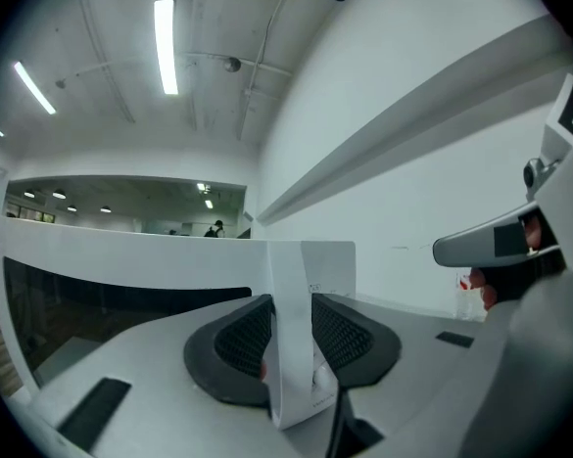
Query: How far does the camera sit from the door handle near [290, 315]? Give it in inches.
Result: I'd estimate 4.2 inches.
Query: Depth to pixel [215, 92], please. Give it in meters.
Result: Estimated at 1.606 meters.
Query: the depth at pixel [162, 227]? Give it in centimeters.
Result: Depth: 459.4 centimeters.
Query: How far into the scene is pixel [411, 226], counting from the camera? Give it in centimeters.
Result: I'd estimate 46.3 centimeters.
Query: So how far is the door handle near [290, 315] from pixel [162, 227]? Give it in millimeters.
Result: I'd say 6435 millimeters.
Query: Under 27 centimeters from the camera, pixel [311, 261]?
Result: yes
